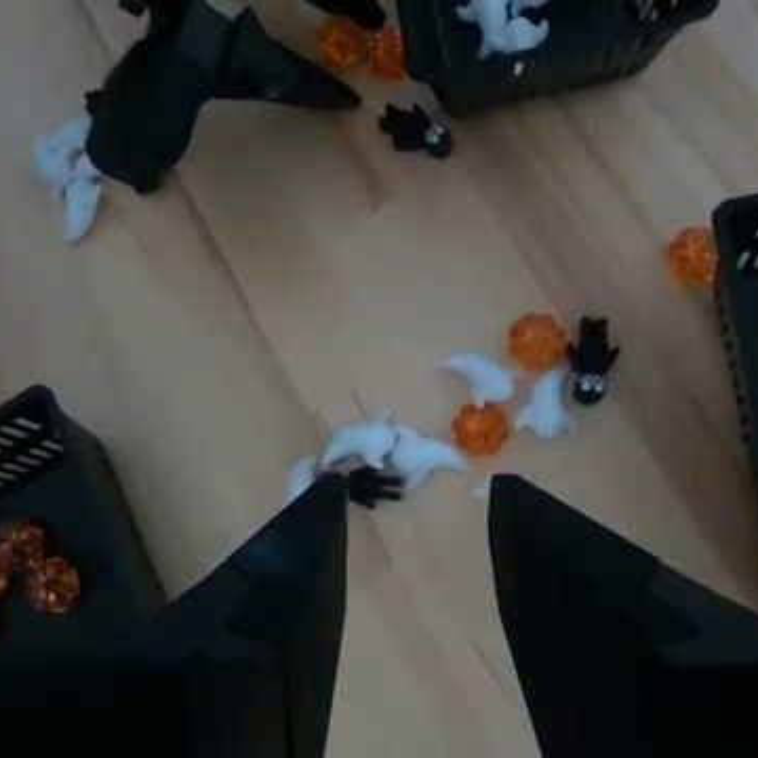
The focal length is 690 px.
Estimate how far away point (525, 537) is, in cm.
8.9
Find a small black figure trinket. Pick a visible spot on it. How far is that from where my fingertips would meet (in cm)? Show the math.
Where the fingertips would meet: pixel (418, 498), depth ≈ 10.9 cm
Small black figure trinket: pixel (594, 356), depth ≈ 27.2 cm
Ahead = object depth - fingertip depth = 27.2 - 10.9 = 16.3 cm
Right of the fingertips ≈ 8.6 cm
Down from the fingertips ≈ -2.8 cm
Distance = √(ahead² + right² + down²) = √(16.3² + 8.6² + (-2.8)²) = 18.6 cm
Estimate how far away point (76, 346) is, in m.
0.326
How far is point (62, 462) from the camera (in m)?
0.313
